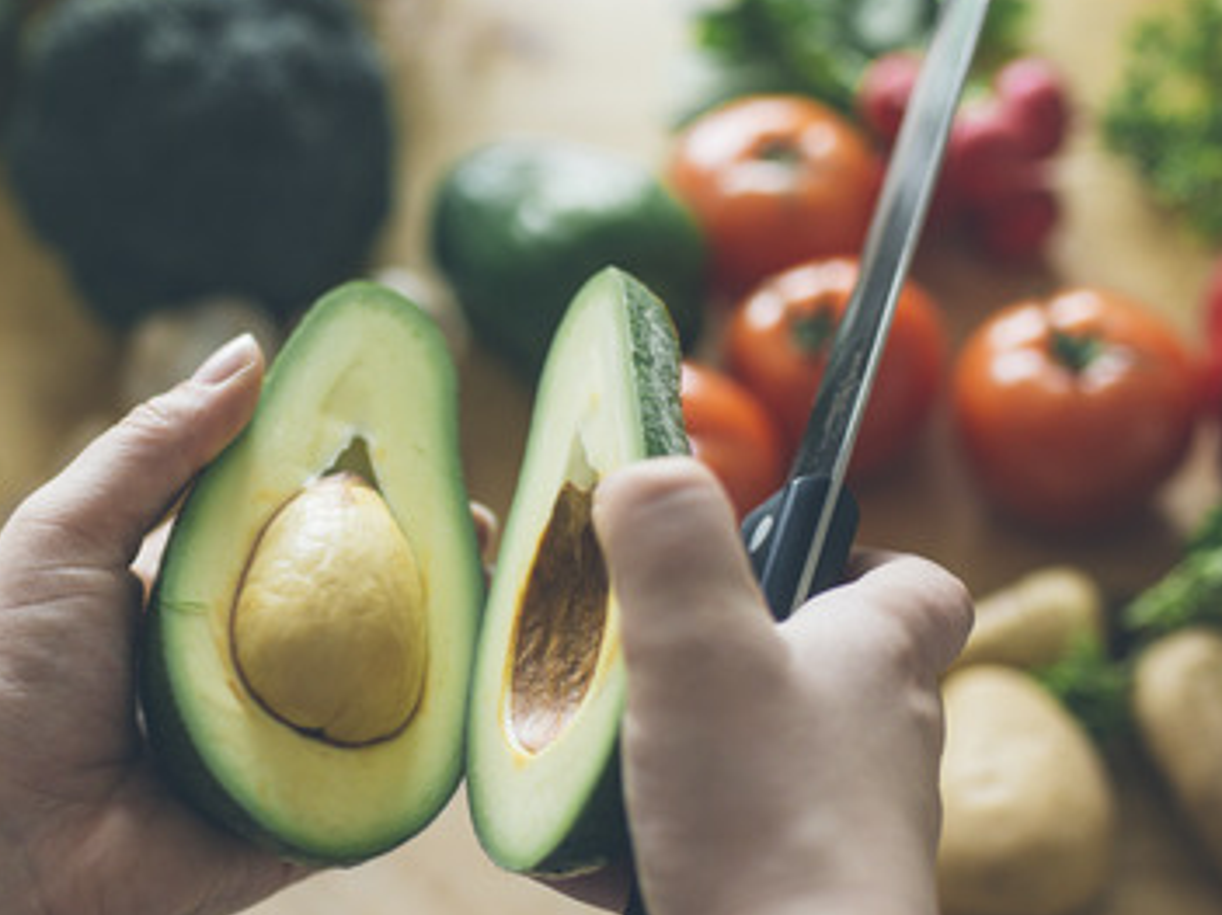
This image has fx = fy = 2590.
1. Tell me: the spot at <1216, 408> or the knife @ <833, 415>, which is nearer the camera? Format: JSON
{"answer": "knife @ <833, 415>"}
2. depth of the broccoli floret @ <207, 126>
(in m) Format: JSON
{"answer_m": 0.733}
3. Compared to the spot at <482, 728>, how much farther from the lens is the spot at <116, 266>, in m? Format: JSON
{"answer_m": 0.243}
4. What depth would a depth sensor at the camera report for the halved avocado @ <565, 589>, in m? Format: JSON
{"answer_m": 0.532}
